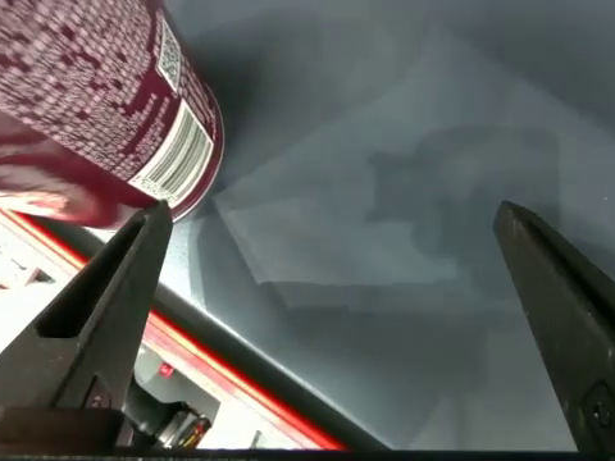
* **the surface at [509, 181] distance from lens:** 14.9 centimetres
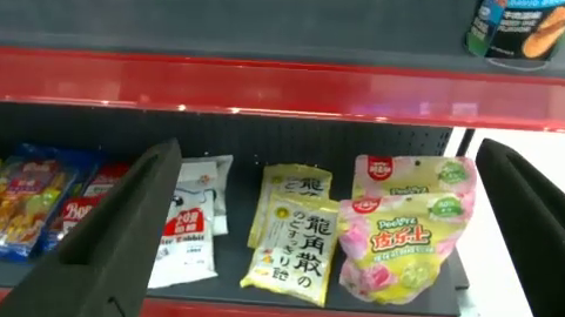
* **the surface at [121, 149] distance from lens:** 79.1 centimetres
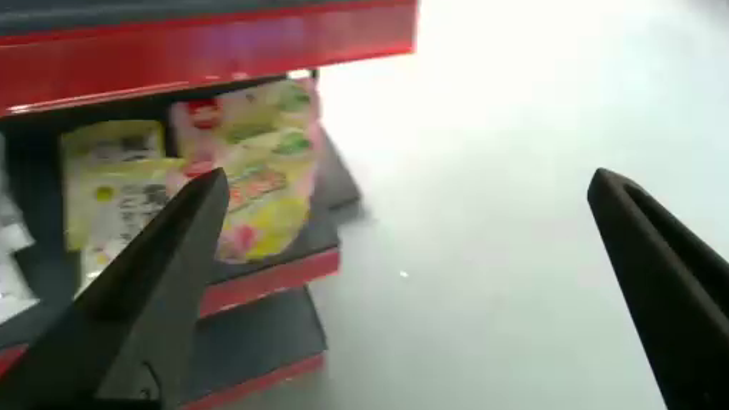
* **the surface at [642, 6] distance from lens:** 206.6 centimetres
